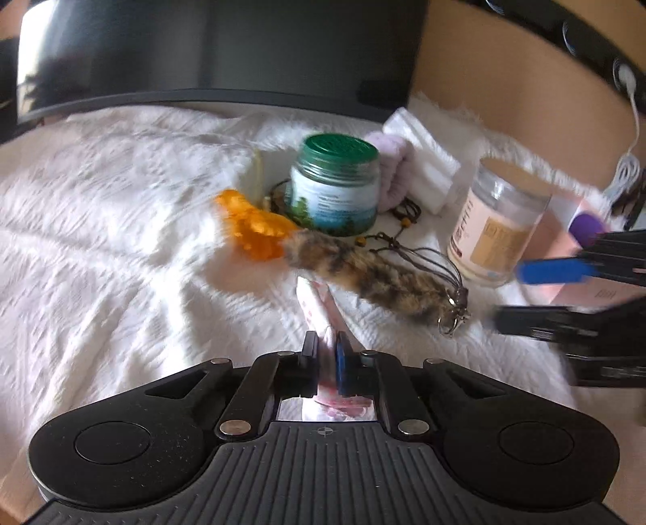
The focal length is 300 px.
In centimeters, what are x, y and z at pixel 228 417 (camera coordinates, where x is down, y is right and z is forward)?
(3.5, -2.3, 6.2)

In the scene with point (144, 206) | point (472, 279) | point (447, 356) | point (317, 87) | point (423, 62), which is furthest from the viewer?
point (423, 62)

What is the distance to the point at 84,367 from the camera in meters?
0.134

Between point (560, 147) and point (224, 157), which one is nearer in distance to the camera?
point (224, 157)

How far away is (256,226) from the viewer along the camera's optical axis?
0.211 m

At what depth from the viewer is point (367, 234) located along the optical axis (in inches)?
10.66

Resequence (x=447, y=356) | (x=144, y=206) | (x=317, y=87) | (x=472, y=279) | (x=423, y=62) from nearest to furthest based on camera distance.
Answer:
(x=447, y=356) < (x=144, y=206) < (x=472, y=279) < (x=317, y=87) < (x=423, y=62)

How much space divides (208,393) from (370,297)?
0.469 feet

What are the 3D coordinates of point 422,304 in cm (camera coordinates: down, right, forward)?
(2.5, 6.5, 19.5)

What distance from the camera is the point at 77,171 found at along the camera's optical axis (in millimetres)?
235

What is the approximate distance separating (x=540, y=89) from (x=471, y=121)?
0.156 meters

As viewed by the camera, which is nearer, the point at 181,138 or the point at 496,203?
the point at 496,203

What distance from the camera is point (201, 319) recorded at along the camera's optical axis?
172mm

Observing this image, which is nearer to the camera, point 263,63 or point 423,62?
point 263,63

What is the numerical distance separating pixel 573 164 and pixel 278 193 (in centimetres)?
53.4

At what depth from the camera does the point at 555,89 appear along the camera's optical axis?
328mm

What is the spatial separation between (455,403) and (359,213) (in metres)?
0.191

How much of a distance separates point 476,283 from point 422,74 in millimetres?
330

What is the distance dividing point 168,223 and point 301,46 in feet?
0.772

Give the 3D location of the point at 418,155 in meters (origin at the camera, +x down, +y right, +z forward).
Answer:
(-0.118, 0.097, 0.294)

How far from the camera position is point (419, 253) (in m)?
0.271

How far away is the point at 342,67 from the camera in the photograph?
10.88 inches

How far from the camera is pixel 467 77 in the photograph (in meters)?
0.362
